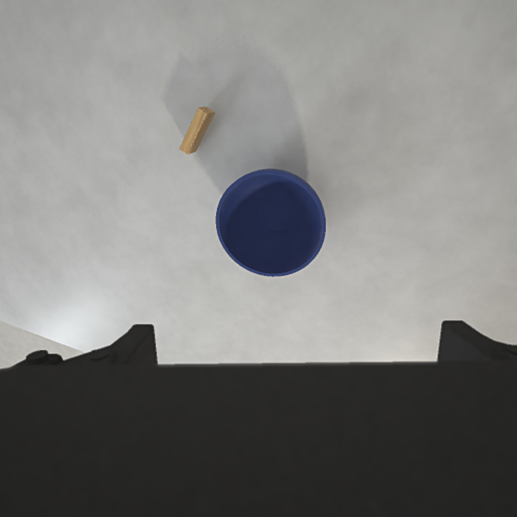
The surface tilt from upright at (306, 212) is 48 degrees.
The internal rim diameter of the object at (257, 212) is 5 inches.
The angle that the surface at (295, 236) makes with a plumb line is 48 degrees.
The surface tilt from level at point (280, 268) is 84 degrees.
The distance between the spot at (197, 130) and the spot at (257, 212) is 5 inches.
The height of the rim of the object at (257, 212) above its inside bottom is 3 inches.
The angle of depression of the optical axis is 61 degrees.
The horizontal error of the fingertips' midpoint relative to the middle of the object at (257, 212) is 4 inches.
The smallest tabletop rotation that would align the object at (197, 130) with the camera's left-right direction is 58 degrees.
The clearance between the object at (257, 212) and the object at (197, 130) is 3 inches.
